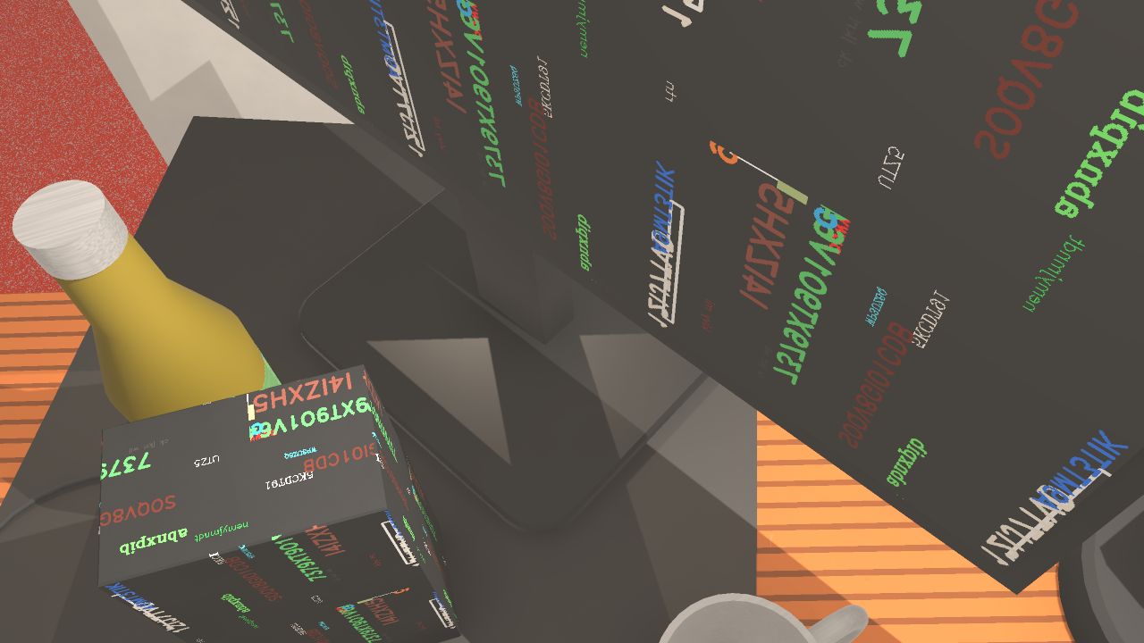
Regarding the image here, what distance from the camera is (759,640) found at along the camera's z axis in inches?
15.32

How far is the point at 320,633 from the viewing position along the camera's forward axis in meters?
0.381

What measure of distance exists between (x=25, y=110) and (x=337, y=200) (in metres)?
1.332

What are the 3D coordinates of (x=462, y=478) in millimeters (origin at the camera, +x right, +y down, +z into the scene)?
(-59, 84, 477)

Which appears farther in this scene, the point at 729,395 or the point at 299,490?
the point at 729,395

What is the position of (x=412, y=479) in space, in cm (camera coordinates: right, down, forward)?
(-7.2, 7.1, 39.8)

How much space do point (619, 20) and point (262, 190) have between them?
41.3 cm

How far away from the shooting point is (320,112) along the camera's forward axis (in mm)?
791

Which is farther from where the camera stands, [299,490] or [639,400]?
[639,400]

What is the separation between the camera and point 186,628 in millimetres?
337

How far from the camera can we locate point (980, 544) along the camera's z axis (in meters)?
0.316

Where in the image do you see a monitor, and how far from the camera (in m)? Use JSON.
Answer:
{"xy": [755, 238], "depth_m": 0.291}

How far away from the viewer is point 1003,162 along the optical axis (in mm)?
205

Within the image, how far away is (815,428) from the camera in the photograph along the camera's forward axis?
13.54 inches

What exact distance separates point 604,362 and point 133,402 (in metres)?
0.250

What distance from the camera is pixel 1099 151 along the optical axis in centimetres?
18.7

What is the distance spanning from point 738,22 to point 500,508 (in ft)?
0.992

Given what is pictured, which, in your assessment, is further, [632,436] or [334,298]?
[334,298]
